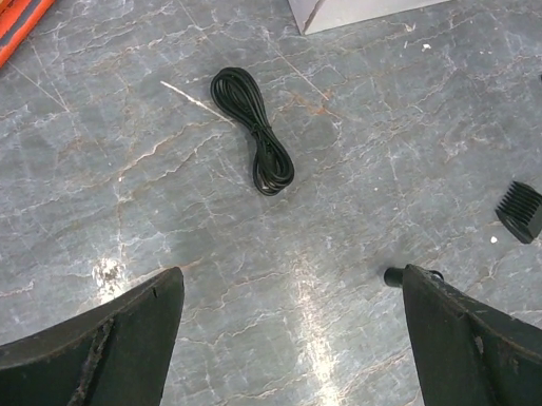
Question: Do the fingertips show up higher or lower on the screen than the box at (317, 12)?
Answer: Lower

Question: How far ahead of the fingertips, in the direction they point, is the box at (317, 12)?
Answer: Around 26.8 centimeters

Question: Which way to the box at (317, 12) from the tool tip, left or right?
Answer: Right

